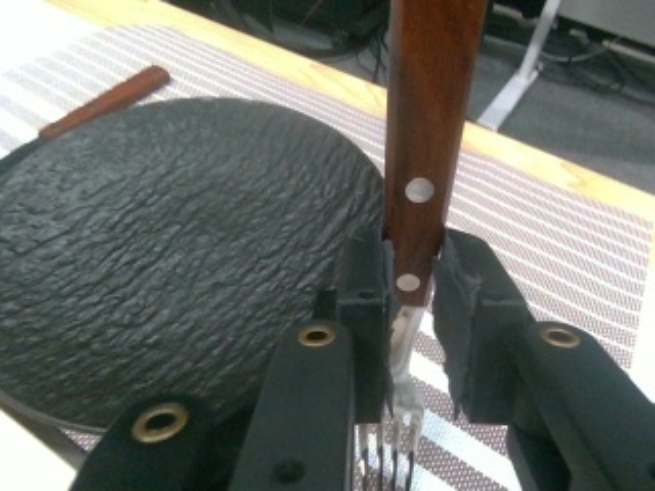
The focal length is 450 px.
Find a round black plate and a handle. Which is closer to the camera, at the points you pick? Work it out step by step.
Round black plate: at (146, 250), depth ~ 22.9 cm
Handle: at (119, 97), depth ~ 30.3 cm
Depths: 22.9 < 30.3
Answer: round black plate
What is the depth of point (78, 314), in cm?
20.2
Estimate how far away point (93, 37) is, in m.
0.36
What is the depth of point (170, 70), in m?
0.34
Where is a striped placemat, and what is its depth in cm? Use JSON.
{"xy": [572, 244], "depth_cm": 27.2}
